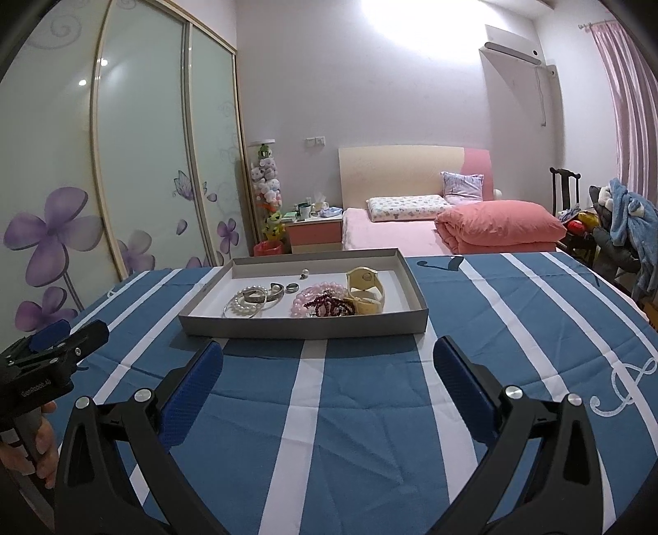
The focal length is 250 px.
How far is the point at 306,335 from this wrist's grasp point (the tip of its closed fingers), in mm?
174

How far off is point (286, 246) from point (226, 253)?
57.7 cm

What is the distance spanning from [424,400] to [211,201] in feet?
6.018

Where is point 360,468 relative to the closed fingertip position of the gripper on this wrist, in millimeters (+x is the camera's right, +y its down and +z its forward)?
(23, 116, 17)

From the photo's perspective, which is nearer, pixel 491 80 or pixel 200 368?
pixel 200 368

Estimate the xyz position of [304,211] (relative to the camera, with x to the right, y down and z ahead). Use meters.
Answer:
(-0.203, -0.479, 2.143)

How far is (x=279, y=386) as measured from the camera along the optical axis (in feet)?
0.768

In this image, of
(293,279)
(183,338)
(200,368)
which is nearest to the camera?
(200,368)

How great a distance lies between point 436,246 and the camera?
4.426ft

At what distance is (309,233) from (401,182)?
0.933 m

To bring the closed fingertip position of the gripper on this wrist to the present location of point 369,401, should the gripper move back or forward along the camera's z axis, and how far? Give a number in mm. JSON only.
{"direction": "forward", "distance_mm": 79}

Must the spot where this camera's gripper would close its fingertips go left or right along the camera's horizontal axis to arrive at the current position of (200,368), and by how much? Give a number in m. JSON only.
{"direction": "left", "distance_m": 0.052}

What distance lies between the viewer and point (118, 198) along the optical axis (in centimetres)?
82.6

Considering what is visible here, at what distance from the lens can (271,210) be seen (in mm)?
2199

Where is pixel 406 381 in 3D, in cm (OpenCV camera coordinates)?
(7.7, 11.2, 22.3)

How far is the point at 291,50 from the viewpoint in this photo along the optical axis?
174.1cm

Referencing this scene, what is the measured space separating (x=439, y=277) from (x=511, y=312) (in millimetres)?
147

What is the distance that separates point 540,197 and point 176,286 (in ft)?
10.662

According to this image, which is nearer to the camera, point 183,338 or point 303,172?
point 183,338

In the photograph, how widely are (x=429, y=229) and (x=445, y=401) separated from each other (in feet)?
5.220

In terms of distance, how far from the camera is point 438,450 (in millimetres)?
148

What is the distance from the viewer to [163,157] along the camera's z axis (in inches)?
44.27

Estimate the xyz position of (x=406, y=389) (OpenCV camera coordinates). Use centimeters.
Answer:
(7.5, 11.7, 21.4)

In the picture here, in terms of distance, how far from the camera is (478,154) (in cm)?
194.1

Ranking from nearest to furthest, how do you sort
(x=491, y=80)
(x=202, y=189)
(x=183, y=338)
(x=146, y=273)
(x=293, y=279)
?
1. (x=183, y=338)
2. (x=293, y=279)
3. (x=146, y=273)
4. (x=202, y=189)
5. (x=491, y=80)

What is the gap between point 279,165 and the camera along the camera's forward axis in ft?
7.272

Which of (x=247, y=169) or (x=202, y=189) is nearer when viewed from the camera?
(x=202, y=189)
